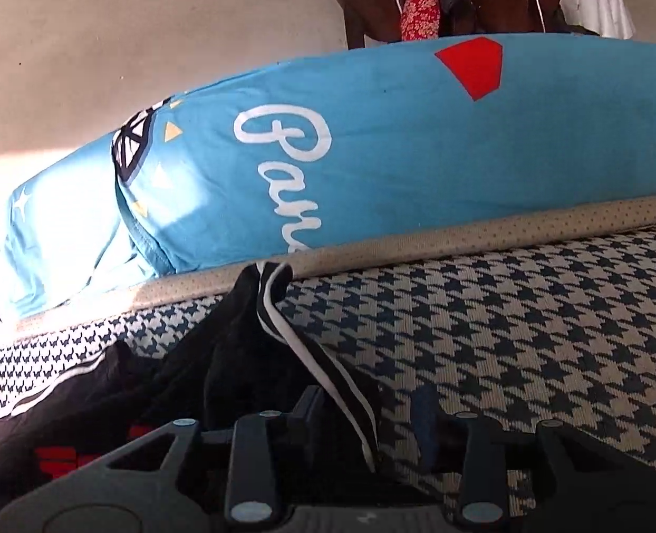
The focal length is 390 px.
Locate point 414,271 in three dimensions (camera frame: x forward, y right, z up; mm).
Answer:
(304, 68, -4)

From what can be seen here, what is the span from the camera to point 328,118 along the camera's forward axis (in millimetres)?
320

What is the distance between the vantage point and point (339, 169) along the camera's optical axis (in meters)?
0.331

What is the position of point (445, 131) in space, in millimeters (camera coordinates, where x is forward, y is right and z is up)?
(308, 96, 116)

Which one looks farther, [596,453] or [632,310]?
[632,310]

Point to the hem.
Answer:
(331, 376)

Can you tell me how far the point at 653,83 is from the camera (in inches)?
10.00

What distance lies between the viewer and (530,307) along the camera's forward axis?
0.239m

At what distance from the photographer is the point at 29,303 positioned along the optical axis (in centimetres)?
42.6

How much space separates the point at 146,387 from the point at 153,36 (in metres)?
1.087

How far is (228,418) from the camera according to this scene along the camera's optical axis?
0.182m

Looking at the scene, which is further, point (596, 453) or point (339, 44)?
point (339, 44)

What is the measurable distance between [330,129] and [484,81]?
13.9 cm

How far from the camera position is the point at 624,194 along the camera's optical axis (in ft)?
0.955

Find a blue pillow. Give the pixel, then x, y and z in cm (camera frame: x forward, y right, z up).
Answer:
(468, 148), at (30.9, 11.7, 10.2)

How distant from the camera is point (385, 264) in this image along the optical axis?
320mm

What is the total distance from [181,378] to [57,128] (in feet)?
3.154

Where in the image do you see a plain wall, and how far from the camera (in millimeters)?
(98, 17), 782 millimeters

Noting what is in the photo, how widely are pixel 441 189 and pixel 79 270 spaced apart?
1.332 ft

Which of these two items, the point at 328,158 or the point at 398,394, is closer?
the point at 398,394
